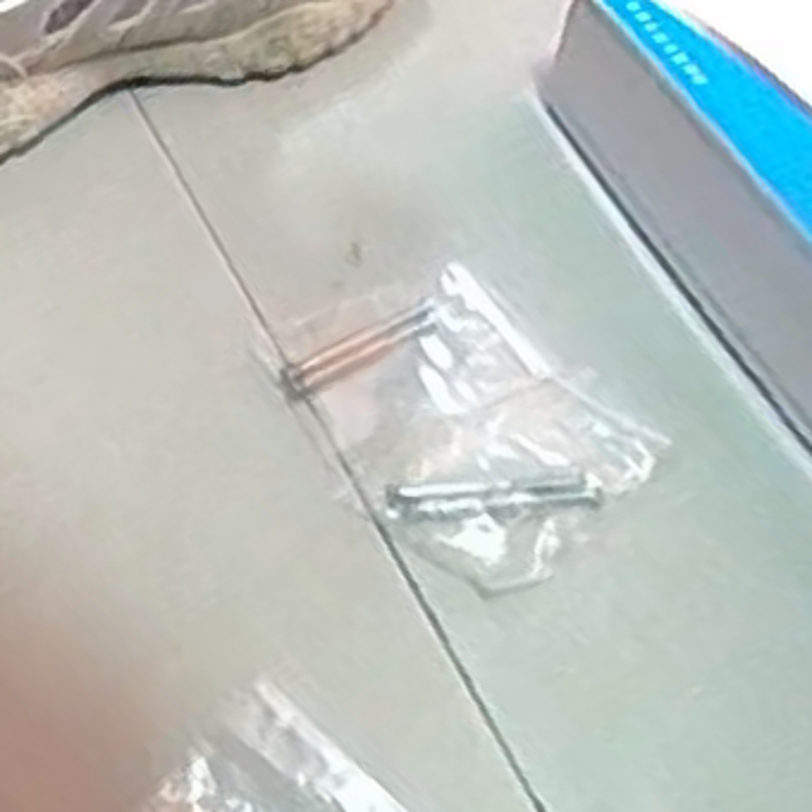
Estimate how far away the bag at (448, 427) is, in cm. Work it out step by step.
Edges: (315, 314), (582, 539)
True size ≈ 11.2 cm
Size in pixels = √((582 − 315)² + (539 − 314)²) = 349 px
Focal length ≈ 1490 px
Distance from the camera = focal length × true size ÷ size in pixels = 1490 × 11.2 ÷ 349 = 47.8 cm
